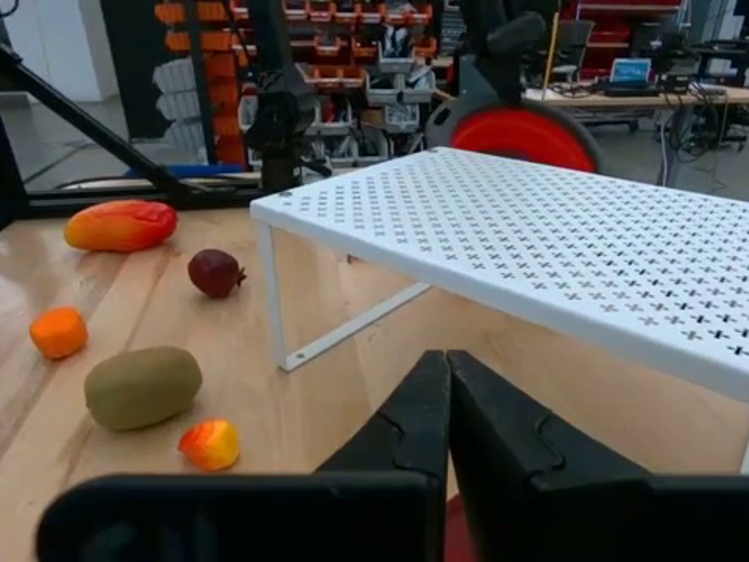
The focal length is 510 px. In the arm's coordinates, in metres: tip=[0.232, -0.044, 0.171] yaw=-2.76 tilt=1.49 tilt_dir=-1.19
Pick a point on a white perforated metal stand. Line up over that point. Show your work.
White perforated metal stand: at (712, 286)
Going straight down, the gripper lands: below the image
Gap right in the image ≈ 0.132 m
Gap up in the image ≈ 0.113 m
Image right, in the arm's axes = (cos(yaw), sin(yaw)) = (cos(-2.76), sin(-2.76)) = (-0.928, -0.372)
Image up, in the arm's axes = (-sin(yaw), cos(yaw)) = (0.372, -0.928)
Move = gap right × image right + gap up × image up = 0.132 × (-0.928, -0.372) + 0.113 × (0.372, -0.928) = (-0.080, -0.154) m
Goal = tip + move = (0.232, -0.044) + (-0.080, -0.154) = (0.152, -0.198) m
Length of the move = √((-0.080)² + (-0.154)²) = 0.174 m
Lined up to begin with (within 0.02 m)? 0.174 ≥ 0.02, so no
